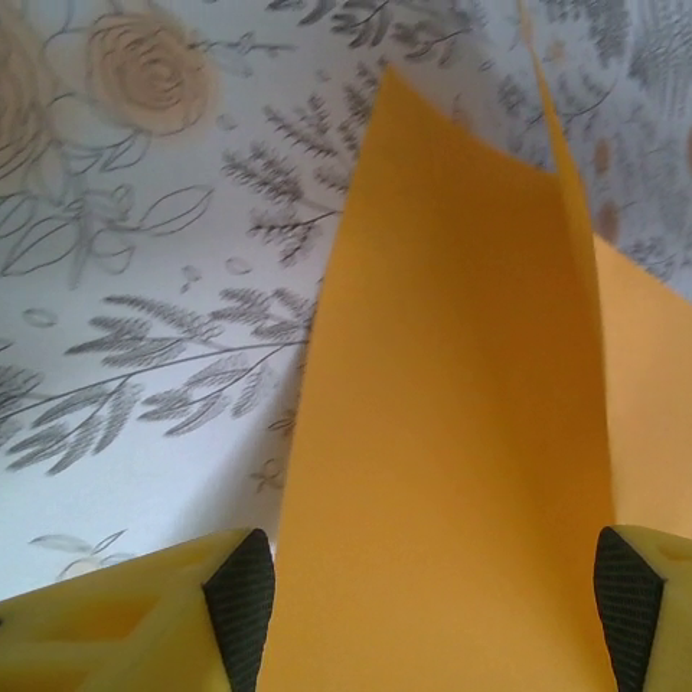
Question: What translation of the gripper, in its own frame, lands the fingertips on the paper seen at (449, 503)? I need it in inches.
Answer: Move the gripper 0.3 in to the right, 2.7 in down and 3.5 in forward.

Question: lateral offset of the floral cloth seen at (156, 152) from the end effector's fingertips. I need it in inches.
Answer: Should be 2.6 in to the left.

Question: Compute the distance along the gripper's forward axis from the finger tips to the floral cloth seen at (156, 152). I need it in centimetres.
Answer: Something like 6.9 cm.

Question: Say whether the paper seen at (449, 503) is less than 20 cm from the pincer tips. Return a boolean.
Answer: True

